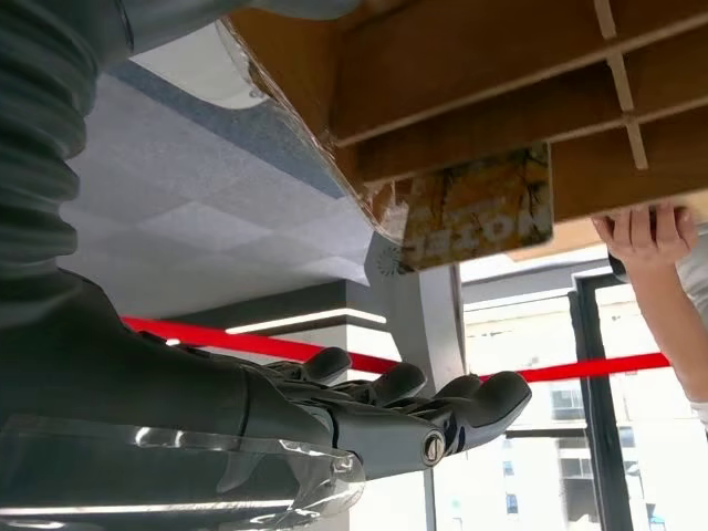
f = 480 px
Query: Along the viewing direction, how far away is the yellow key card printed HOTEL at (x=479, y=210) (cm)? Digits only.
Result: 16
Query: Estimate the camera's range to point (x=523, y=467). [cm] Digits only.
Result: 381
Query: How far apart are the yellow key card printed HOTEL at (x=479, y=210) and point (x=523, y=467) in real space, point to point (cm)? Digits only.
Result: 425
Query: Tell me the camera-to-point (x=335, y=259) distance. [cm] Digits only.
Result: 325
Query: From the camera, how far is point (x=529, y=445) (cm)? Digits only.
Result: 383
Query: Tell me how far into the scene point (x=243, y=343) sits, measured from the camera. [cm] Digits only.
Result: 97
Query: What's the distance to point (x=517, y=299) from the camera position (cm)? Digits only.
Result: 391
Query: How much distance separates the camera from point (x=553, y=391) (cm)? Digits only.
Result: 386
